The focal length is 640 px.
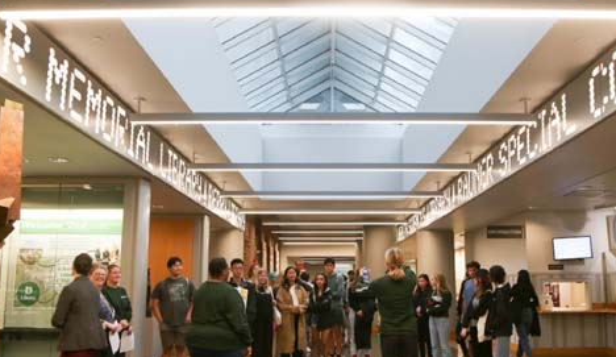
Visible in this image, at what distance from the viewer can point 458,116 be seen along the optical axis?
263 inches

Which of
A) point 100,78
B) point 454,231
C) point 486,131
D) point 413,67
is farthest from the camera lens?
point 454,231

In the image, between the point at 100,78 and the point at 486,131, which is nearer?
the point at 100,78

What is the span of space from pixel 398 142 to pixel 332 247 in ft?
52.1

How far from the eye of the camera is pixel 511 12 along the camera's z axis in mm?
4167

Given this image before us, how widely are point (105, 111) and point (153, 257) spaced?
23.5 feet

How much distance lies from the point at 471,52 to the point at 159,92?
4017 mm

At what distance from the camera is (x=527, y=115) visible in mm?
6984

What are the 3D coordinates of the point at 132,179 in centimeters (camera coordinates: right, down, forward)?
(-236, 2, 877)

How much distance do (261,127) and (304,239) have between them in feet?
39.8

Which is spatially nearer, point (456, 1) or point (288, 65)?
point (456, 1)

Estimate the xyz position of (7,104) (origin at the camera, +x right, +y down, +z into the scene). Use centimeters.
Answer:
(-202, -49, 442)

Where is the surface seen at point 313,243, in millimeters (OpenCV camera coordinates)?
(290, 3115, 31026)

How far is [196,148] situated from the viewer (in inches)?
414

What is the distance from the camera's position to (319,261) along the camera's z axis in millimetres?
39124

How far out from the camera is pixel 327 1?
4143 millimetres

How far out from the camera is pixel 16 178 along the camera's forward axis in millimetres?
4491

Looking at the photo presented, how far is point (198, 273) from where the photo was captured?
44.2 feet

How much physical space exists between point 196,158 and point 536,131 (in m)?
5.94

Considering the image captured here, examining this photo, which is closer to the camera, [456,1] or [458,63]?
[456,1]

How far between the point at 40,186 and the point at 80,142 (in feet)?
8.02

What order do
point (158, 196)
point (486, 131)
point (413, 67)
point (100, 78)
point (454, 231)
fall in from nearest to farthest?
1. point (100, 78)
2. point (486, 131)
3. point (158, 196)
4. point (413, 67)
5. point (454, 231)

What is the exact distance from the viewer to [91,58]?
623cm
